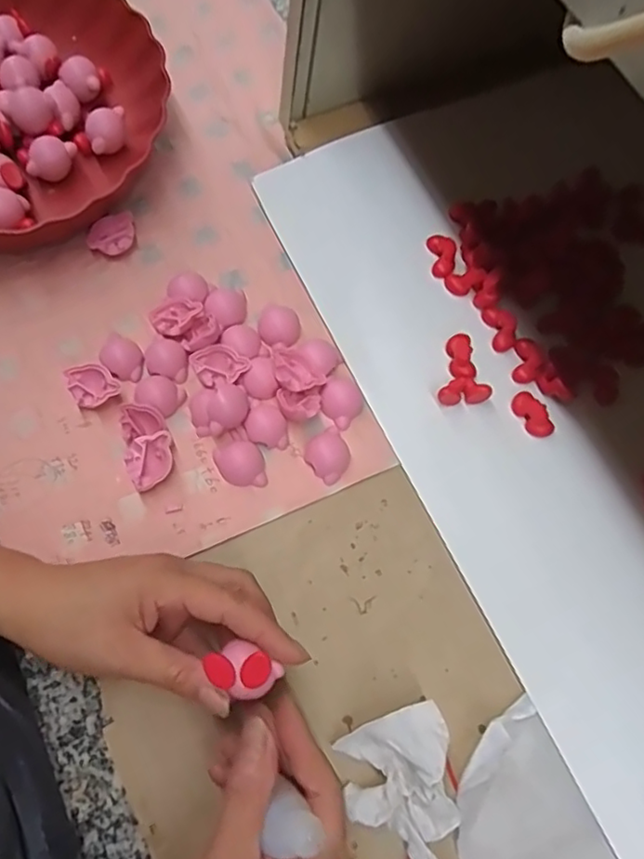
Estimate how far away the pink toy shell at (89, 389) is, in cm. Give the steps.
Opposite edges: (76, 404), (119, 380)
True size ≈ 3.2 cm
Size in the image = √((119 − 76)² + (404 − 380)²) = 49 px
Focal length ≈ 590 px
Distance = focal length × true size ÷ size in the image = 590 × 3.2 ÷ 49 = 38.5 cm
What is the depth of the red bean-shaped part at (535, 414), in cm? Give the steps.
Opposite edges: (517, 392), (548, 436)
True size ≈ 3.4 cm
Size in the image = √((548 − 517)² + (436 − 392)²) = 54 px
Distance = focal length × true size ÷ size in the image = 590 × 3.4 ÷ 54 = 37.1 cm
